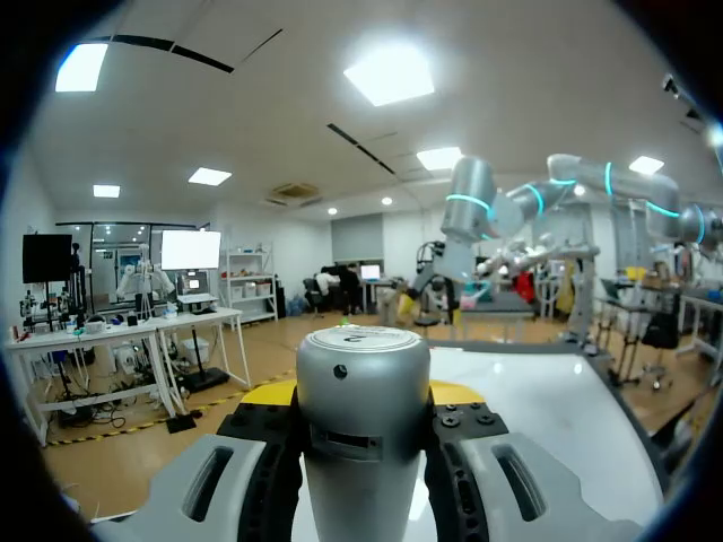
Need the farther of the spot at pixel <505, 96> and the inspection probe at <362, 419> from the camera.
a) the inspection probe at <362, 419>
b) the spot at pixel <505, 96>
b
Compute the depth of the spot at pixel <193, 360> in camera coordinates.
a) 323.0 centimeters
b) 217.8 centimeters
b
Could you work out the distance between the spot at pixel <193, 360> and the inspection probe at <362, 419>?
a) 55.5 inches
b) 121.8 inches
b
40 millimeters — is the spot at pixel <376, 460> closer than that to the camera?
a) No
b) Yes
a
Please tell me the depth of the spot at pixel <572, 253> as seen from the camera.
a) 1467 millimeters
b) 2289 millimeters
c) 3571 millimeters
a
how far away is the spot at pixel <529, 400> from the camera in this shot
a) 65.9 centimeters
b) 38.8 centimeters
b
